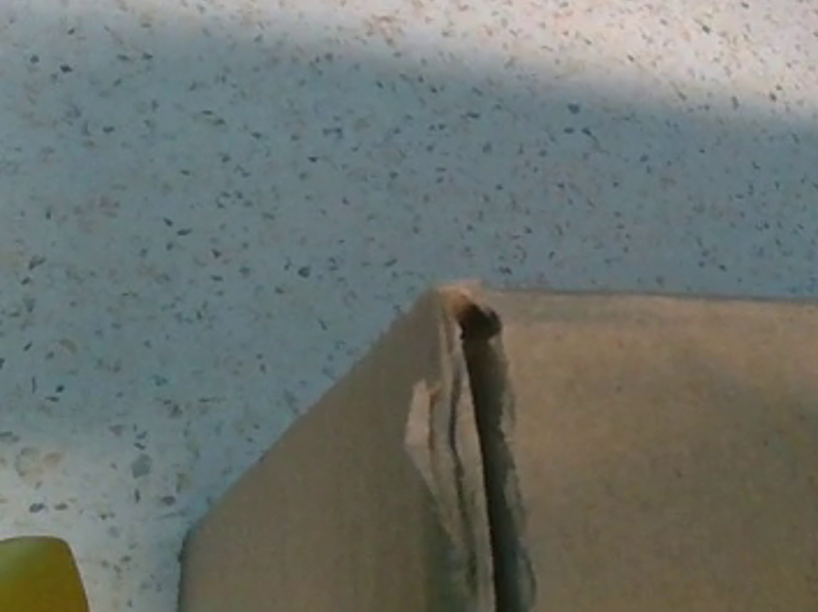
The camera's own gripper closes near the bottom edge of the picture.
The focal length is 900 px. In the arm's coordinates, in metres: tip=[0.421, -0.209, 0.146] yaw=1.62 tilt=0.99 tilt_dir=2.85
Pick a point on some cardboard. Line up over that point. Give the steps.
Cardboard: pixel (592, 555)
Spot straight below the gripper: (525, 594)
Offset right in the image ≈ -0.003 m
Offset up in the image ≈ 0.002 m
Image right, in the arm's axes = (cos(yaw), sin(yaw)) = (cos(1.62), sin(1.62)) = (-0.049, 0.999)
Image up, in the arm's axes = (-sin(yaw), cos(yaw)) = (-0.999, -0.049)
Move = offset right × image right + offset up × image up = -0.003 × (-0.049, 0.999) + 0.002 × (-0.999, -0.049) = (-0.002, -0.003) m
New position = tip + move = (0.421, -0.209) + (-0.002, -0.003) = (0.419, -0.212) m
Length of the move = √((-0.002)² + (-0.003)²) = 0.004 m
Lined up before moving (within 0.02 m)? 0.004 < 0.02, so yes
